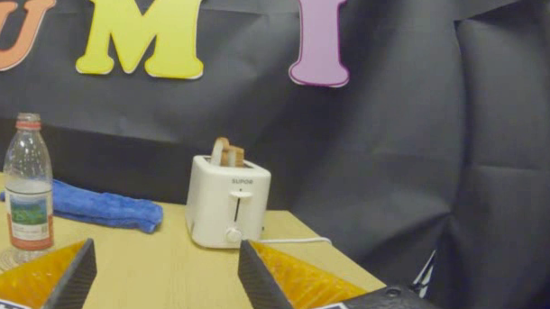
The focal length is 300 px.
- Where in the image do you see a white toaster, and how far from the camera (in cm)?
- column 227, row 202, 47 cm
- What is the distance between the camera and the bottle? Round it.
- 23 cm.
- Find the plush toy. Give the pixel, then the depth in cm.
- This photo doesn't show any plush toy.
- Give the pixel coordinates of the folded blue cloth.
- column 103, row 206
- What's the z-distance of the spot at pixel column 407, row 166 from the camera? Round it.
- 70 cm.
